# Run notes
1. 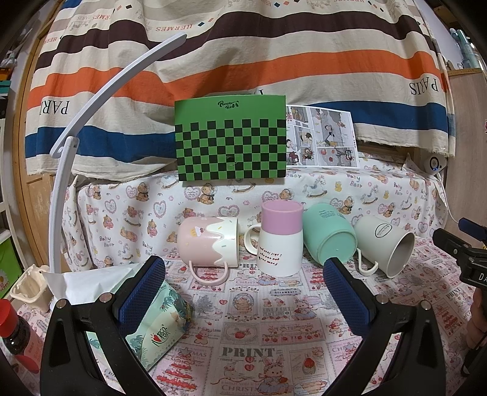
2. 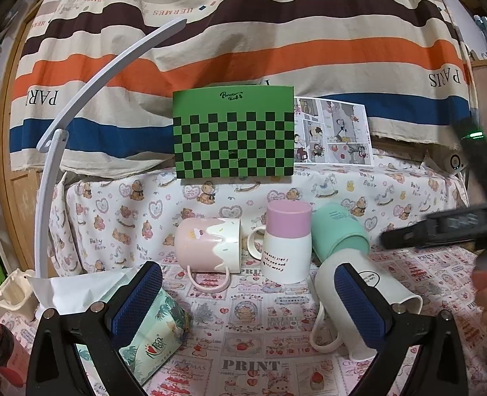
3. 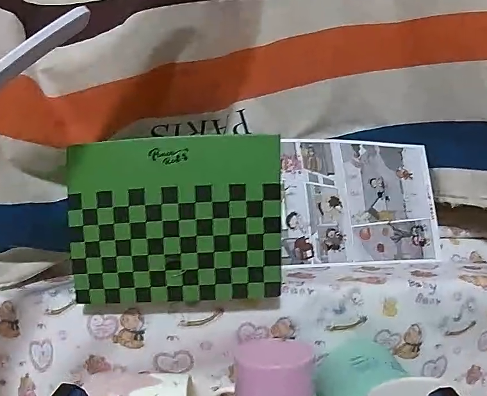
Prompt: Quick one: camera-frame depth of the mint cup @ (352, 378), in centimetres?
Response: 28.8 cm or so.

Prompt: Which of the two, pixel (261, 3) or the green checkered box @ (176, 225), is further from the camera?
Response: My answer is pixel (261, 3).

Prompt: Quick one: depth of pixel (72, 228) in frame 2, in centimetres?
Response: Its depth is about 33.9 cm.

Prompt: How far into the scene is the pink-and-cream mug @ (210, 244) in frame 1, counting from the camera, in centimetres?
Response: Depth: 26.6 cm.

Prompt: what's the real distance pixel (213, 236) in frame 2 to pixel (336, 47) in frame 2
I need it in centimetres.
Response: They're about 48.2 cm apart.

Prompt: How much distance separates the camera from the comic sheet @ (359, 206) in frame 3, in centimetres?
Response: Approximately 45.9 cm.

